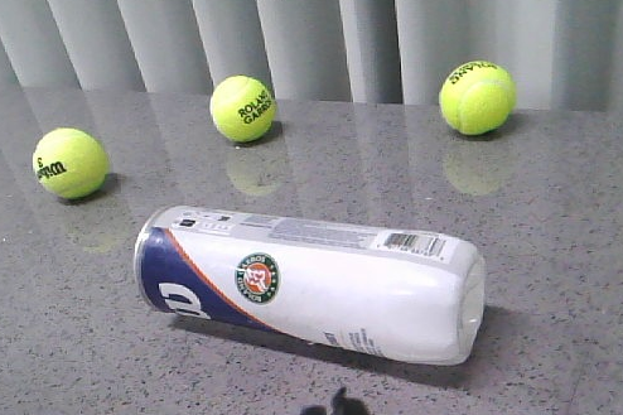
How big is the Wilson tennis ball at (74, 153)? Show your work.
Actual span: about 6.4 cm
Edges: (55, 192), (85, 132)
Span in pixels = sqrt((85 - 55)^2 + (192 - 132)^2) = 67 px
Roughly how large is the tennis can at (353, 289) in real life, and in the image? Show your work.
Actual span: about 20.7 cm
Edges: (134, 267), (483, 303)
Span in pixels = sqrt((483 - 134)^2 + (303 - 267)^2) = 351 px
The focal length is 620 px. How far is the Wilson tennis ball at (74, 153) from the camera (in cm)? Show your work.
Depth = focal length * actual span / span in pixels = 620 * 6.4 / 67 = 59.2 cm
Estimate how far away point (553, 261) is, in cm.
40.3
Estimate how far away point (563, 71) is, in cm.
59.3
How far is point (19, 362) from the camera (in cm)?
40.9
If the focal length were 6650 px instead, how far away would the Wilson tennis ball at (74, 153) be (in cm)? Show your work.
Depth = focal length * actual span / span in pixels = 6650 * 6.4 / 67 = 635.2 cm
